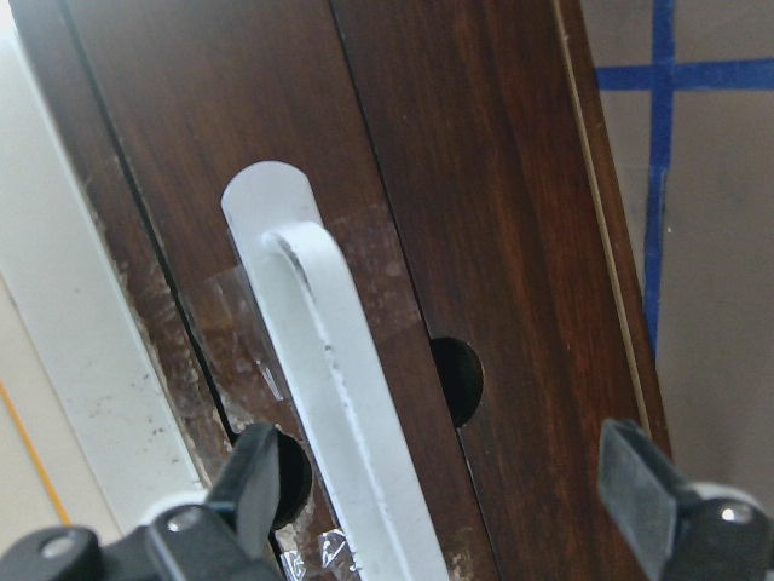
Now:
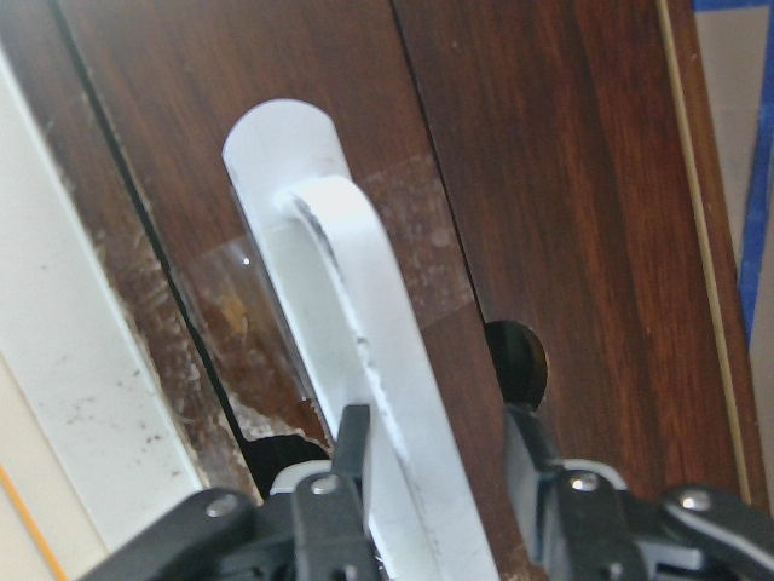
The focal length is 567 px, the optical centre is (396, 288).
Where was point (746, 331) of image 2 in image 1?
[652, 348]
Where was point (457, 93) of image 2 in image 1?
[407, 155]
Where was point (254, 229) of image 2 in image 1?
[245, 262]
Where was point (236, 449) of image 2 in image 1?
[226, 439]
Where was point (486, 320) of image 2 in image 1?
[431, 336]
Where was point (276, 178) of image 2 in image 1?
[262, 222]
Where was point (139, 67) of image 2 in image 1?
[158, 136]
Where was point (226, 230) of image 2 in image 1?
[222, 262]
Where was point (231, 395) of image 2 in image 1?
[223, 394]
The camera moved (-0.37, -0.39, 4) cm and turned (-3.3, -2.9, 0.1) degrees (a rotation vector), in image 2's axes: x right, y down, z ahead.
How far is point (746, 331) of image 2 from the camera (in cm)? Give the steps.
In image 1: (652, 348)
Lens distortion: small
Corrected for the turn = (652, 348) rotated by (3.3, 2.9, -0.1) degrees = (686, 316)
Parallax in x = 686 − 746 = -60 px
Pixels from centre = 686 − 396 = 290 px
Depth = (focal length × move right − pixels from centre × move ahead) ÷ parallax = (567 × (-0.37) − 290 × 4) ÷ (-60) = (-209.79 − 1160) ÷ (-60) = -1369.79 ÷ (-60) = 22.8 cm
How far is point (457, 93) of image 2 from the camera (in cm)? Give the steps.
In image 1: (407, 155)
Lens distortion: small
Corrected for the turn = (407, 155) rotated by (3.3, 2.9, -0.1) degrees = (436, 120)
Parallax in y = 120 − 93 = 27 px
Pixels from centre = 120 − 288 = -168 px
Depth = (focal length × move down − pixels from centre × move ahead) ÷ parallax = (567 × (-0.39) − (-168) × 4) ÷ 27 = (-221.13 − (-672)) ÷ 27 = 450.87 ÷ 27 = 16.7 cm
